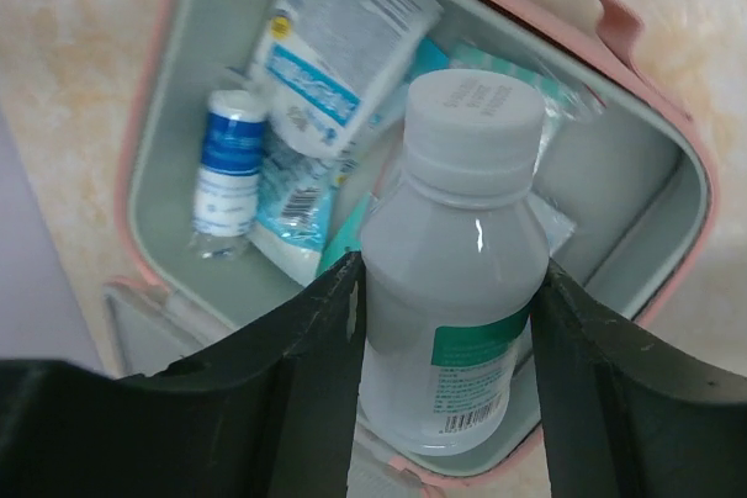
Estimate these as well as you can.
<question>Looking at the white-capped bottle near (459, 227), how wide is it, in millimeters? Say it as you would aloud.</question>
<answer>forty-two millimetres</answer>
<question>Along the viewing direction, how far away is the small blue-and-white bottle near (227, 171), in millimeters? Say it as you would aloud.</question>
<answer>two hundred ninety-one millimetres</answer>
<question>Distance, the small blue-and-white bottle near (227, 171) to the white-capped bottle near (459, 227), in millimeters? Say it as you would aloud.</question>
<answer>two hundred nineteen millimetres</answer>
